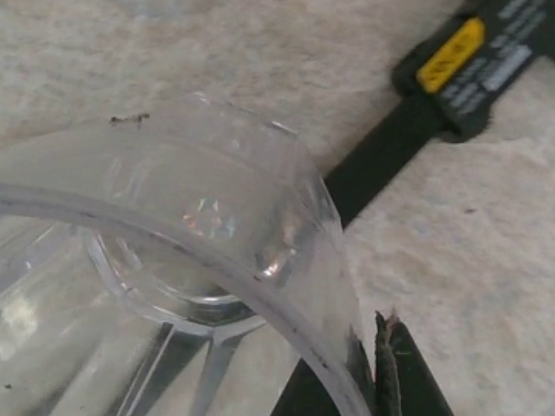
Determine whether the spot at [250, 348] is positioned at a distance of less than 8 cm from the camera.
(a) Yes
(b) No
(b)
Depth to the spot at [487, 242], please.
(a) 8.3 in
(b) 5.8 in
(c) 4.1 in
(a)
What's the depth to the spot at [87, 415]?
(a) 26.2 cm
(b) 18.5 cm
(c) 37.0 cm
(b)
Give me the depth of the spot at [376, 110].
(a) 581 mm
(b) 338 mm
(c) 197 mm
(c)
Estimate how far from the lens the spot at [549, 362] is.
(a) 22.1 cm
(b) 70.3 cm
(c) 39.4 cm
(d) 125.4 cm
(a)
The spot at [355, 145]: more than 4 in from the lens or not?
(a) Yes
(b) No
(a)
